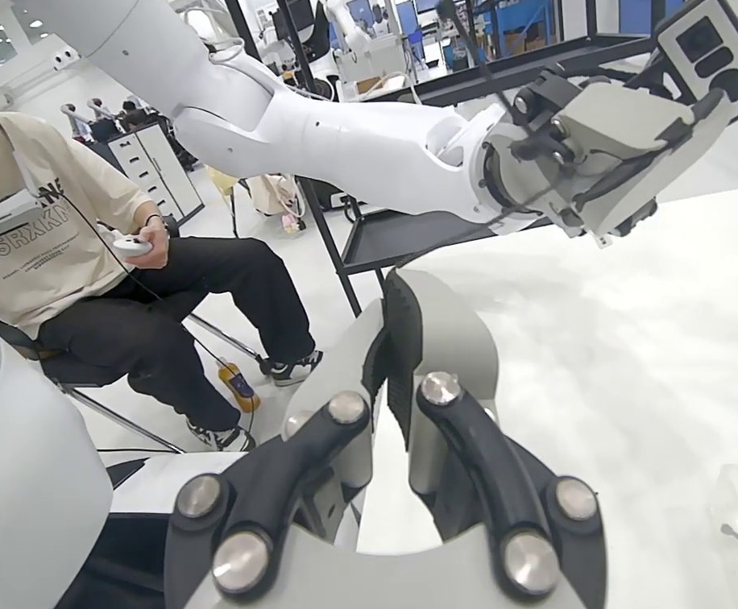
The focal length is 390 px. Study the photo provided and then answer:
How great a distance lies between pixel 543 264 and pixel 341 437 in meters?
0.409

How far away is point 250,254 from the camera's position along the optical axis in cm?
106.4

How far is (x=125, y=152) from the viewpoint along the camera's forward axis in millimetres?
2651

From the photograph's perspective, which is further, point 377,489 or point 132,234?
point 132,234

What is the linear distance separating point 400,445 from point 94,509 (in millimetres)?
293

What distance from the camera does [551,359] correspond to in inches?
12.73

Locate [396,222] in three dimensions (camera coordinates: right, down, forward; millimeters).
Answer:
(75, -227, 1118)

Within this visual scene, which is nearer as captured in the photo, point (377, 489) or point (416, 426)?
point (416, 426)

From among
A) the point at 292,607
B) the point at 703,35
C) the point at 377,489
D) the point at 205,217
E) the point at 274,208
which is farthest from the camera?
the point at 205,217

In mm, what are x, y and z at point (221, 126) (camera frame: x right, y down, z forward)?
(-152, -178, 387)

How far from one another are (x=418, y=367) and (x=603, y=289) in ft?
1.169

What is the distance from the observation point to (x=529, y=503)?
0.210 ft

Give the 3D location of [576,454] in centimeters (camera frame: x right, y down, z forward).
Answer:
(14.2, 10.6, 25.7)

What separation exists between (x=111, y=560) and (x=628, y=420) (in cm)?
74.6

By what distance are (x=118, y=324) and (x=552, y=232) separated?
87.0 centimetres

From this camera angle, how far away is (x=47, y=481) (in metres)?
0.320

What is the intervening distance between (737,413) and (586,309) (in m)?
0.143

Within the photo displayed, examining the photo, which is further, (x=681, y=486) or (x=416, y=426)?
(x=681, y=486)

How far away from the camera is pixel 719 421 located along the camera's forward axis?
0.233m

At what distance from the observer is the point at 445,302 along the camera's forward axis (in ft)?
0.319

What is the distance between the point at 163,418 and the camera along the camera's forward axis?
1333 mm

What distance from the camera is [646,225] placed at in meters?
0.414

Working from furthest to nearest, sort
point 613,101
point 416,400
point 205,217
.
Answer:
point 205,217, point 613,101, point 416,400
